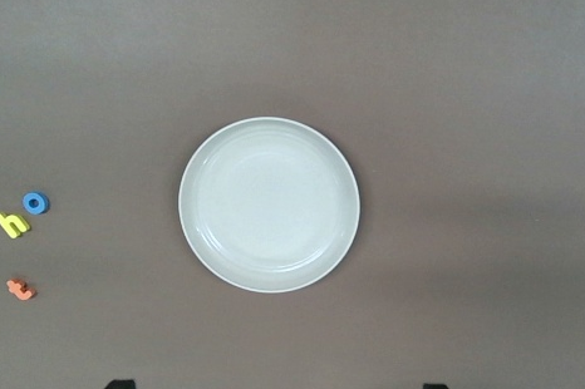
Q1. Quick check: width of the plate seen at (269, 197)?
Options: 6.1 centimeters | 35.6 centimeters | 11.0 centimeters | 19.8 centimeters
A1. 19.8 centimeters

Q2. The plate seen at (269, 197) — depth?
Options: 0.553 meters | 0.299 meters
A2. 0.553 meters

